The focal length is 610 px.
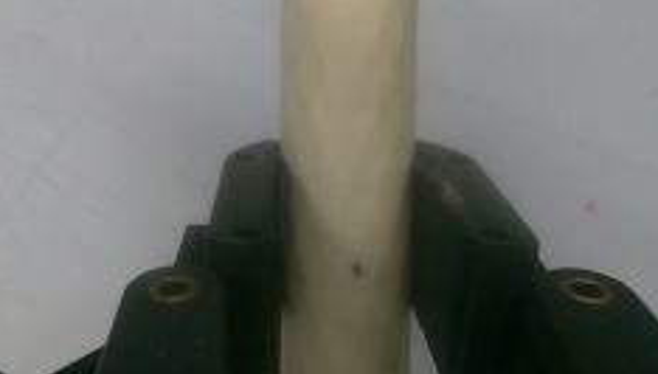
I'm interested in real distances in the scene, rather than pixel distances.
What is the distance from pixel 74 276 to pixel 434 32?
0.121 metres

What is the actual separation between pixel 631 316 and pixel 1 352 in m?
0.134

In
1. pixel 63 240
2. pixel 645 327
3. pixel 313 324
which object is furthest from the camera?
pixel 63 240

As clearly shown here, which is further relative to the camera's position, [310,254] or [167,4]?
[167,4]

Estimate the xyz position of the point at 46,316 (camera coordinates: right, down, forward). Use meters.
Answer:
(-0.068, 0.031, 0.144)

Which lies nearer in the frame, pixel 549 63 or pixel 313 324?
pixel 313 324

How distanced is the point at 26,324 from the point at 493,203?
116 millimetres

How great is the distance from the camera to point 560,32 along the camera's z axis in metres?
0.184

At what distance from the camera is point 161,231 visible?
0.506 feet

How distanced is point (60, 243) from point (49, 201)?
1.3 cm

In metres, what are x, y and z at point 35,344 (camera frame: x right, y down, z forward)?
(-0.070, 0.037, 0.141)

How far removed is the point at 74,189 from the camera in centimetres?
15.8

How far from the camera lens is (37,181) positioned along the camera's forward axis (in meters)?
0.159

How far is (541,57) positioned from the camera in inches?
7.08

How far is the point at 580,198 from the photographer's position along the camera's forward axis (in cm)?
16.2

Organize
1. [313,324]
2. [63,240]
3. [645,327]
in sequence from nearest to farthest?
1. [645,327]
2. [313,324]
3. [63,240]

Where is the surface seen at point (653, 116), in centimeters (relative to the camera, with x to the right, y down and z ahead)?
(8.9, -1.9, 17.3)

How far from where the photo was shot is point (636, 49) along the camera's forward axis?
0.182m

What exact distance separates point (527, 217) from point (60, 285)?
11.8 centimetres

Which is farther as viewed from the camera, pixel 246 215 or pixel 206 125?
pixel 206 125

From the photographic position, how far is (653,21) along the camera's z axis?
0.612 ft

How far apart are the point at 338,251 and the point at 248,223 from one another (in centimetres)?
1.7

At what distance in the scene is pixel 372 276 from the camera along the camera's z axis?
93 mm
